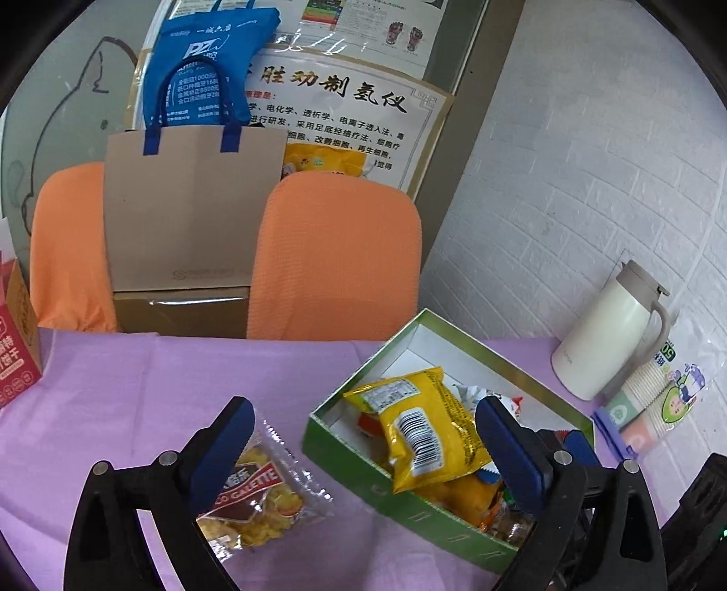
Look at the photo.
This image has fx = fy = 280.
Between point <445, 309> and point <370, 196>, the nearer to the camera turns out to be point <370, 196>.
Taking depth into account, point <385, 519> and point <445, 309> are 82.1 cm apart.
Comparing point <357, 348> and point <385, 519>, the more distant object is point <357, 348>.
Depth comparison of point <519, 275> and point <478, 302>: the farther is point <478, 302>.
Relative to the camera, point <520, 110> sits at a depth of 55.7 cm.
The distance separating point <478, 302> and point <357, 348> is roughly 57.5 cm.
